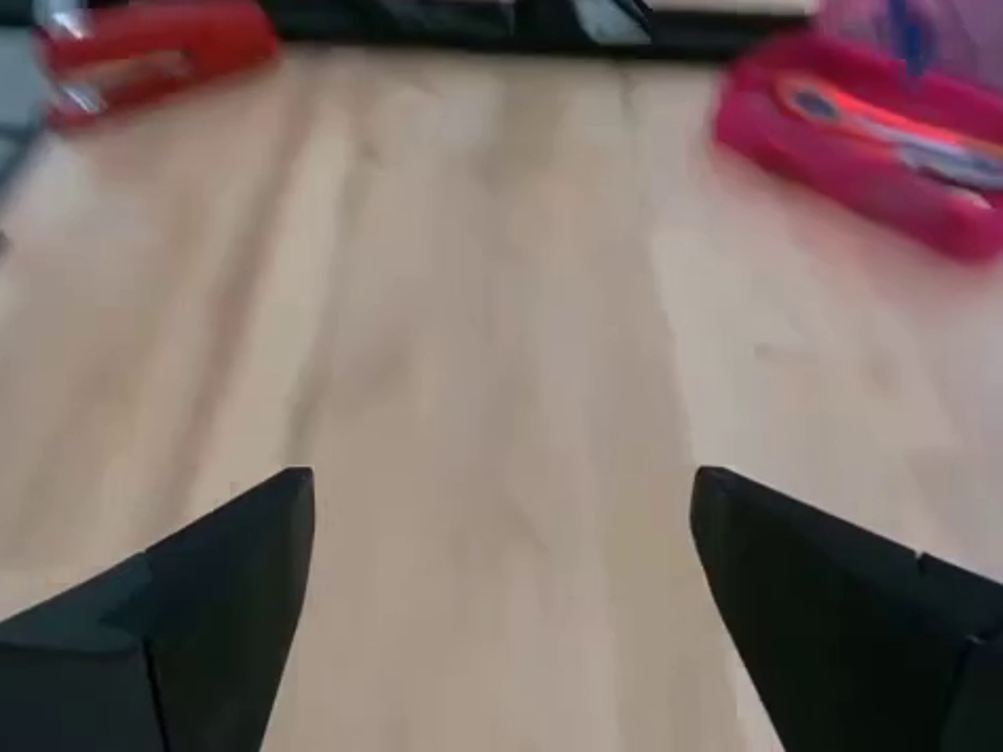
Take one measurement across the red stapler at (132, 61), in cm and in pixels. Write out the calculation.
Physical size ≈ 16.5 cm
Edges: (41, 61), (271, 61)
Apparent size = 271 - 41 = 230 px
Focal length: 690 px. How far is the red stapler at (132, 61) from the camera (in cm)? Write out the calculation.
Distance from the camera = focal length * physical size / apparent size = 690 * 16.5 / 230 = 49.5 cm
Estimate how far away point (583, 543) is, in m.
0.303
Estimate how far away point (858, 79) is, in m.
0.518
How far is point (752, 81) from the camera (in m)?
0.491
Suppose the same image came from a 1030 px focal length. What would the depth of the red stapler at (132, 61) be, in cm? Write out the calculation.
Distance from the camera = focal length * physical size / apparent size = 1030 * 16.5 / 230 = 73.9 cm
